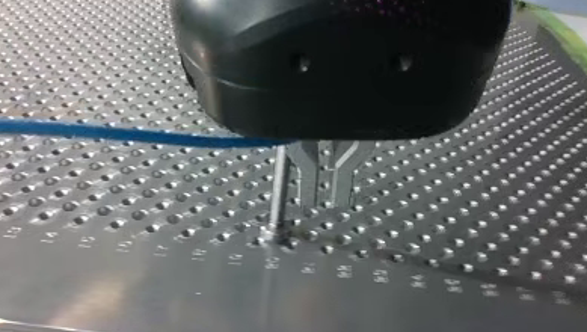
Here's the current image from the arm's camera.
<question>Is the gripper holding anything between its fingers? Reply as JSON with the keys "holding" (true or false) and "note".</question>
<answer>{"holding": false, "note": "Nothing is visible between the fingers; a thin post stands beside them."}</answer>
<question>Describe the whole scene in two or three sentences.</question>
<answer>A shiny metal board covered in rows of small holes fills most of the view, with numbers marked along its near edge. A black rounded housing with two pale metal fingers below it hangs over the board. A thin upright post stands on the board near the fingers, and a blue cable or strip comes in from the left.</answer>
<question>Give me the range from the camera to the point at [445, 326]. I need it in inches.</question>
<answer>9.0</answer>
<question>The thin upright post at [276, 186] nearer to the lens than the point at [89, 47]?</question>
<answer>yes</answer>
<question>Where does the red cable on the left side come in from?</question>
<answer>It's blue, not red, and comes from the left edge.</answer>
